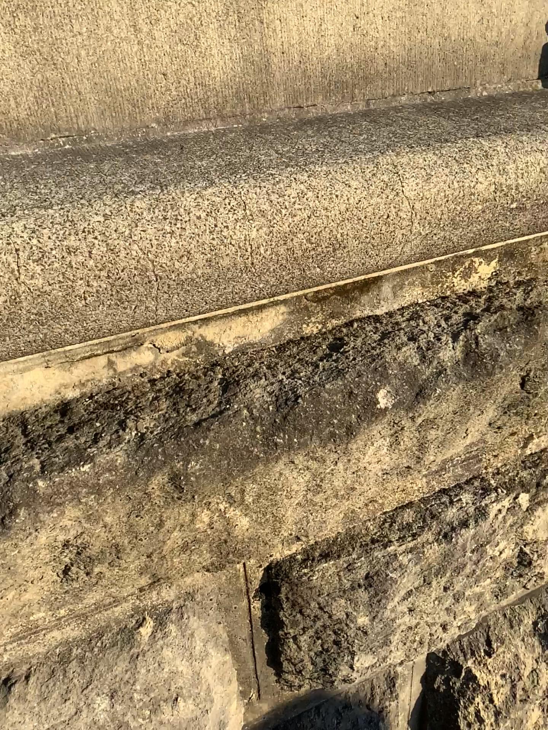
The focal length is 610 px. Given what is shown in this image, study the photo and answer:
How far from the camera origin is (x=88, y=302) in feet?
1.96

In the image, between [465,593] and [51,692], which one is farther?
[465,593]

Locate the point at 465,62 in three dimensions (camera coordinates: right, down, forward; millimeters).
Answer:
(307, -470, 969)

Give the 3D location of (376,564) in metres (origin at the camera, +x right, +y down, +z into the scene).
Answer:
(0.18, 0.37, 1.07)

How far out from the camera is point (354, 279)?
878mm

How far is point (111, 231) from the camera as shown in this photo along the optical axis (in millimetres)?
591

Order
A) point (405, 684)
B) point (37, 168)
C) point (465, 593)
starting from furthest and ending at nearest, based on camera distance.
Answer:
point (405, 684) → point (465, 593) → point (37, 168)

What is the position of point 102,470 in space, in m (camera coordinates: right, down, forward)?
(-0.19, 0.13, 0.67)

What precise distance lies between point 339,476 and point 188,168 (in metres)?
0.46

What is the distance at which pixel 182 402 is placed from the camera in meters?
0.76

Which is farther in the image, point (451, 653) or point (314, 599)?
point (451, 653)

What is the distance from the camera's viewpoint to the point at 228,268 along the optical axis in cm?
65

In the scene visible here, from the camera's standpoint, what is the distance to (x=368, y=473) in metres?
0.91

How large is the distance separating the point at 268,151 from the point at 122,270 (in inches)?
10.1

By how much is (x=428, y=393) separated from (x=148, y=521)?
41 centimetres

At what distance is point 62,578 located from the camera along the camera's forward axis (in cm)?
78

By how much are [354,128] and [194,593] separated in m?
0.76

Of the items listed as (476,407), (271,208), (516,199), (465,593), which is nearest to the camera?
(271,208)

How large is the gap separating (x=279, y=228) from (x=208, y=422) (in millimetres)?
244

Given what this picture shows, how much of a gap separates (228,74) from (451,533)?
0.87 metres

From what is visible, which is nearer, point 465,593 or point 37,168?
point 37,168

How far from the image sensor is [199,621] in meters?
1.00

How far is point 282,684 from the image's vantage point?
123 centimetres
